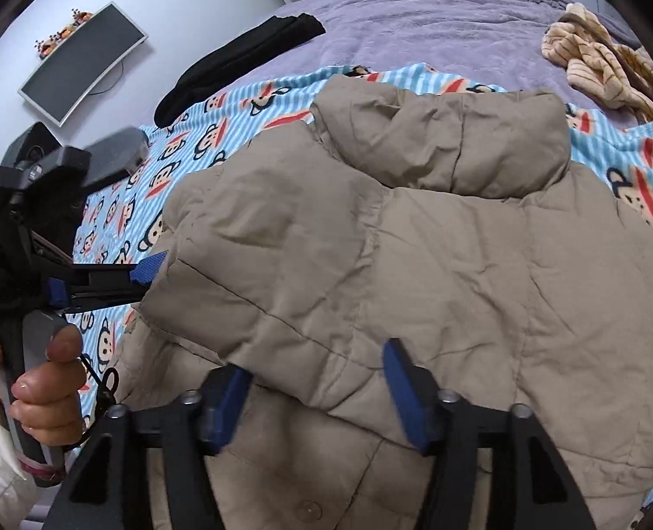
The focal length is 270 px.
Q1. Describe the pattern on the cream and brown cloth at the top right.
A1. It has a striped pattern.

Q2. Could you check if pixel (479, 164) is closer to the camera than 4 inches?
A2. No.

Q3. Give me the range from the camera to pixel (304, 128). I need it in inches.
A3. 9 inches.

Q4. How far away does pixel (206, 450) sit from the point where this was shot, in inches?
A4. 2 inches.

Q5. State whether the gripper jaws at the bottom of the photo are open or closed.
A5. They are open.

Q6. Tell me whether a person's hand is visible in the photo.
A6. Yes, at the left edge.

Q7. How far is the monkey-print blanket near (187, 155) from where the picture was taken, in inches?
A7. 15 inches.

